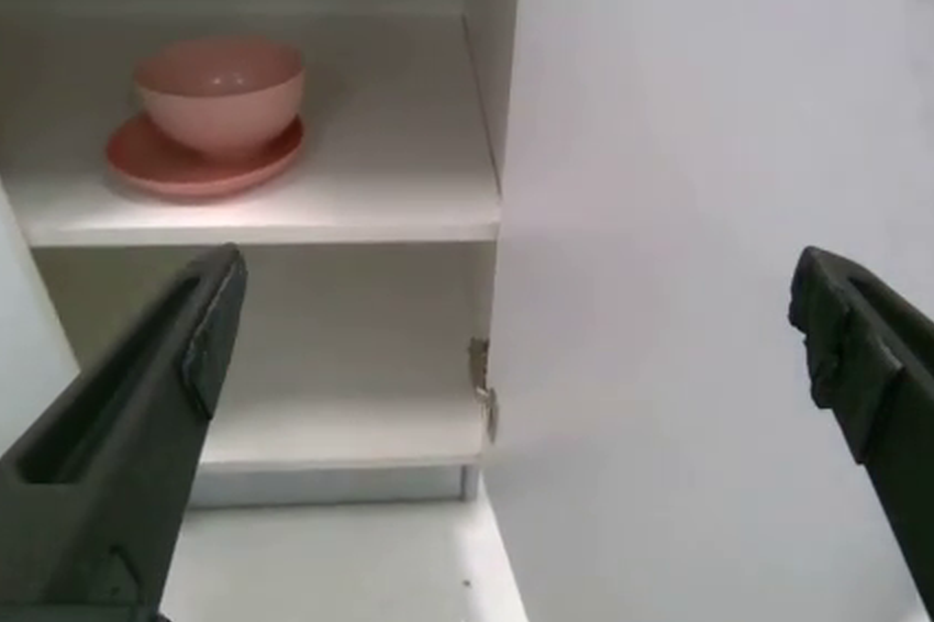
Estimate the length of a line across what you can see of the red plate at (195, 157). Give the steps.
Physical span ≈ 15.1 cm
Edges: (106, 153), (290, 163)
Apparent span = √((290 - 106)² + (163 - 153)²) = 184 px
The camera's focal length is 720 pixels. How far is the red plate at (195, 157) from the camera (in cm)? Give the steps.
Distance from the camera = focal length × physical span / apparent span = 720 × 15.1 / 184 = 59.1 cm
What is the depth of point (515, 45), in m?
0.470
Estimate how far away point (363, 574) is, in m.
0.743
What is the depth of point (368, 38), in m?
0.753
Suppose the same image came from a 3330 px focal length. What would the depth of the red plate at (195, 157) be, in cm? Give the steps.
Distance from the camera = focal length × physical span / apparent span = 3330 × 15.1 / 184 = 273.3 cm
